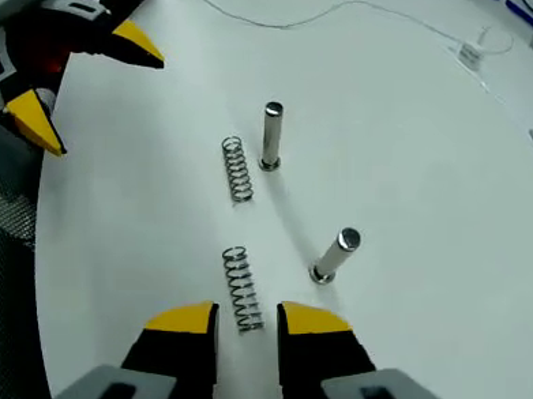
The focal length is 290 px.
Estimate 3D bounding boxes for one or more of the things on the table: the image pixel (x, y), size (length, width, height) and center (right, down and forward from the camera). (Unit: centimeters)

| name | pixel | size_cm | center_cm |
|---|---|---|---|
| silver metal pin | [323, 271] | [1.3, 1.3, 5.9] | [3.7, 3.5, 15.5] |
| silver metal pin | [270, 160] | [1.3, 1.1, 5.9] | [0.4, -4.0, 19.6] |

